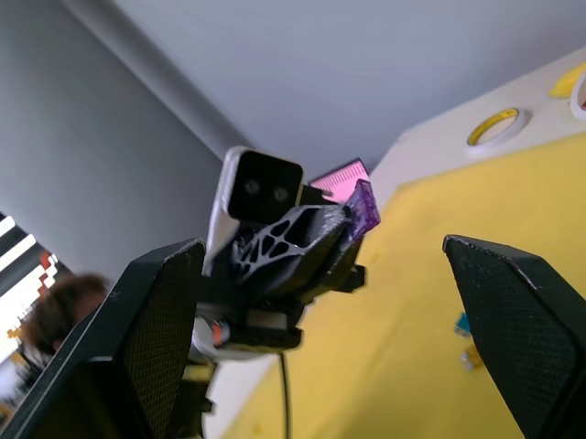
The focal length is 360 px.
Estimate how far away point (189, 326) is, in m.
0.090
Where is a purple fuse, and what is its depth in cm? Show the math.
Position in the image: (361, 203)
Edge pixels: (358, 179), (366, 232)
Apparent span = sqrt((366 - 358)^2 + (232 - 179)^2) = 54 px
Actual span ≈ 1.6 cm
Distance from the camera = focal length * actual span / apparent span = 360 * 1.6 / 54 = 10.7 cm
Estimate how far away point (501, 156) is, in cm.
46.5
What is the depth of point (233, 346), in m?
0.155
